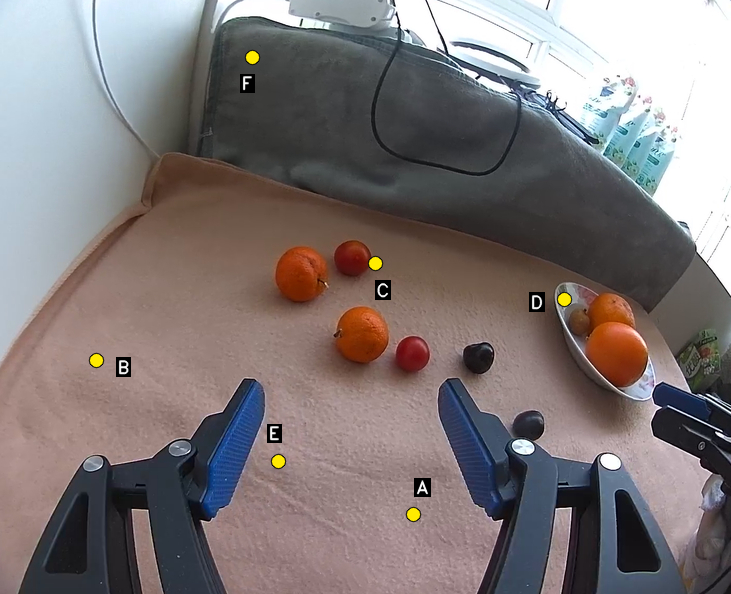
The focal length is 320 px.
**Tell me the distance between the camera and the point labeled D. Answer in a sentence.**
I'd say 13 in.

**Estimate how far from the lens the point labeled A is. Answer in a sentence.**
I'd estimate 6 in.

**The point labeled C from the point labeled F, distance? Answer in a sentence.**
That's roughly 10 in.

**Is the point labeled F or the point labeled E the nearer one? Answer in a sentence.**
The point labeled E is nearer.

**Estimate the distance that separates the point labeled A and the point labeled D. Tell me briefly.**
12 in or so.

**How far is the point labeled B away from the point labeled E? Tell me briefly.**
~5 in

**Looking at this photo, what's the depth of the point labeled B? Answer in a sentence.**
I'd estimate 6 in.

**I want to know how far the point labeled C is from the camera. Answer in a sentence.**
The depth is 12 in.

